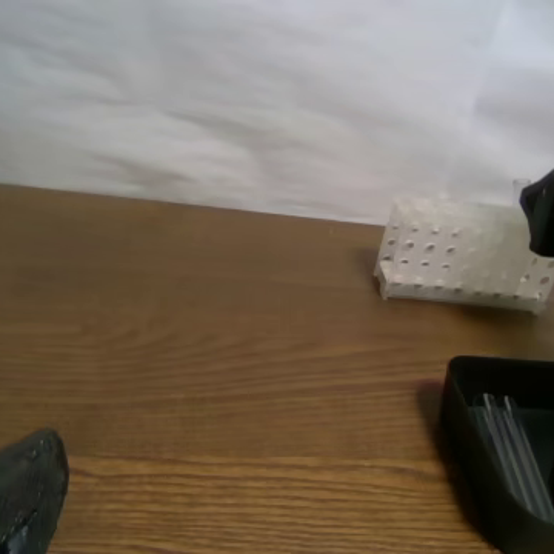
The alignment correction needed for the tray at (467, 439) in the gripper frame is 3.7 inches right and 6.4 inches down.
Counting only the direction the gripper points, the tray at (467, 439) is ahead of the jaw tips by 6.9 inches.
